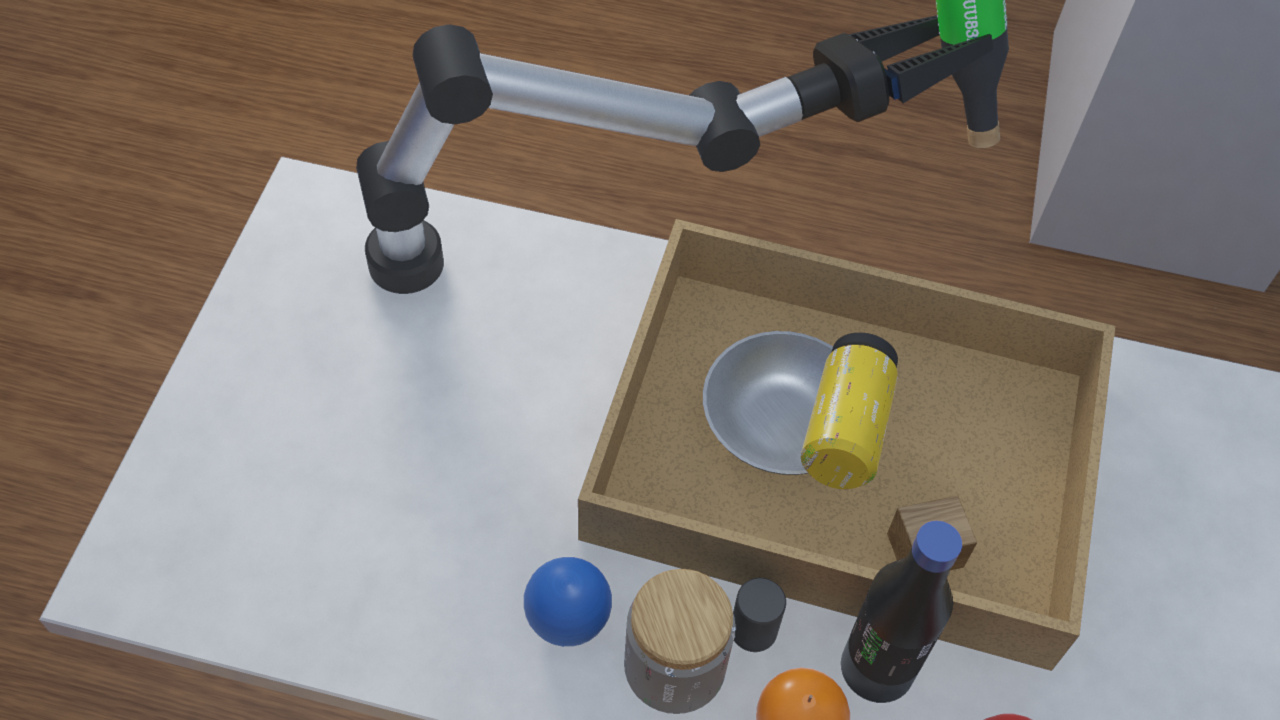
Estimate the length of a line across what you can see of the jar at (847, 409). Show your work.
Actual span ≈ 6.0 cm
Endpoints: (815, 401), (887, 419)
Span in pixels = √((887 - 815)² + (419 - 401)²) = 74 px
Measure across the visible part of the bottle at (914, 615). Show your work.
Actual span ≈ 5.7 cm
Endpoints: (868, 592), (942, 629)
Span in pixels = √((942 - 868)² + (629 - 592)²) = 83 px
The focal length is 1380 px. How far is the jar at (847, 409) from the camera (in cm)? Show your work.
Depth = focal length · actual span / span in pixels = 1380 · 6.0 / 74 = 111.9 cm
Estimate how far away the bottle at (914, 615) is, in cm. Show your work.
Depth = focal length · actual span / span in pixels = 1380 · 5.7 / 83 = 94.8 cm
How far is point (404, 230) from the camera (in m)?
1.223
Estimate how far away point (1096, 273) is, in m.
2.381
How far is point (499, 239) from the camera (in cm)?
133.4
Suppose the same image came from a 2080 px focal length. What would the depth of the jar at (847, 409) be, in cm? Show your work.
Depth = focal length · actual span / span in pixels = 2080 · 6.0 / 74 = 168.6 cm
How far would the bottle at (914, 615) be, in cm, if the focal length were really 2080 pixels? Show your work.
Depth = focal length · actual span / span in pixels = 2080 · 5.7 / 83 = 142.8 cm
